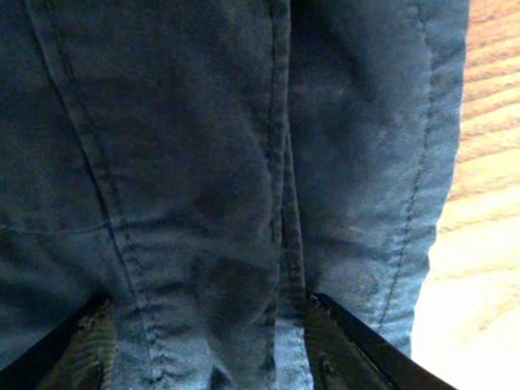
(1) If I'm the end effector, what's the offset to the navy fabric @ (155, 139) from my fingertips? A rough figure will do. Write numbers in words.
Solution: one centimetre left, then four centimetres up, then one centimetre forward
